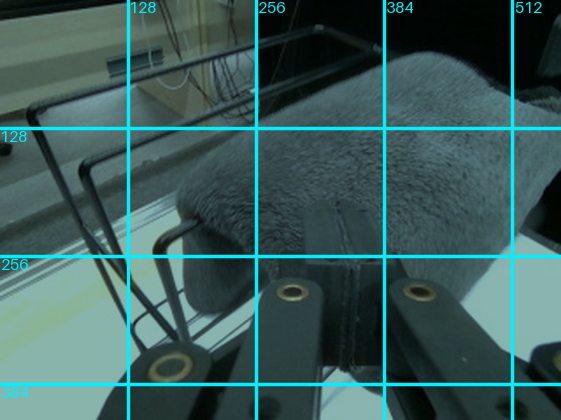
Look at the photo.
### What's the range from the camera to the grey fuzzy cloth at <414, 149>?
It's roughly 0.135 metres from the lens.

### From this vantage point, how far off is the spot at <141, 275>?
0.440 metres.

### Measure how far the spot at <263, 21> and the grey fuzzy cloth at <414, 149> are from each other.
I get 1.324 metres.

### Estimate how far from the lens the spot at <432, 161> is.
I'd estimate 0.133 metres.

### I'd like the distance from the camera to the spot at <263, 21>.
Its depth is about 1.299 metres.

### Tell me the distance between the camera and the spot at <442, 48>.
Somewhere near 1.079 metres.

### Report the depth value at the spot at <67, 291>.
It's about 0.424 metres away.

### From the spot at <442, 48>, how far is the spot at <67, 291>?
Approximately 1.112 metres.

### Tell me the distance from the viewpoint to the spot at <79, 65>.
Roughly 1.256 metres from the viewpoint.

